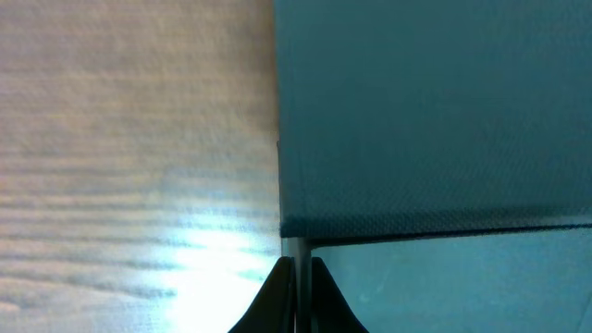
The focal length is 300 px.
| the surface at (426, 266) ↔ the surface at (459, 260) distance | 2.2 centimeters. |
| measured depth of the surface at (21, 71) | 16.9 centimeters. |
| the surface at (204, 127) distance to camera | 17.9 centimeters. |
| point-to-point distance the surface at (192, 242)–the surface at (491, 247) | 18.9 centimeters. |
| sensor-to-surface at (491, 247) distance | 18.9 centimeters. |
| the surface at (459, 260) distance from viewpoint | 18.9 centimeters. |
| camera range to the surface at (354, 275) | 18.5 centimeters. |
